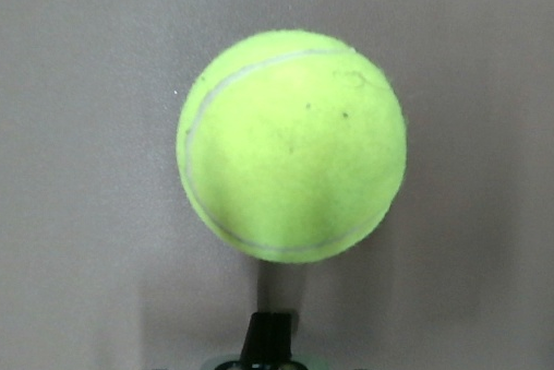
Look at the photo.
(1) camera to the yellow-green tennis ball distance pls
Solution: 4.1 inches
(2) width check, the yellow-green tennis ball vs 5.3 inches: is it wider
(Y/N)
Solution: N
